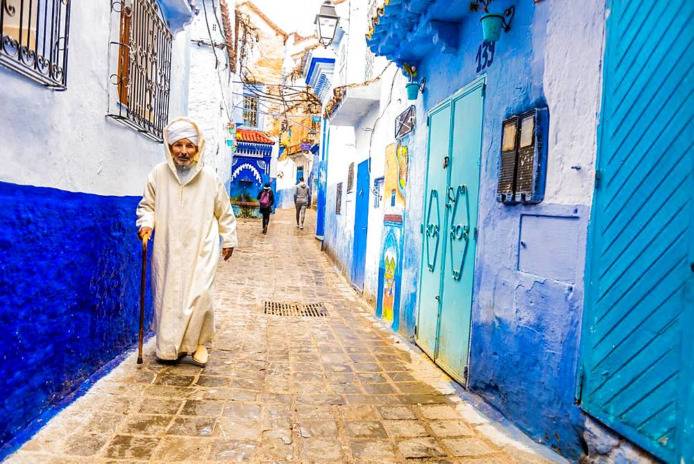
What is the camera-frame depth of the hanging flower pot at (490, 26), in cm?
384.4
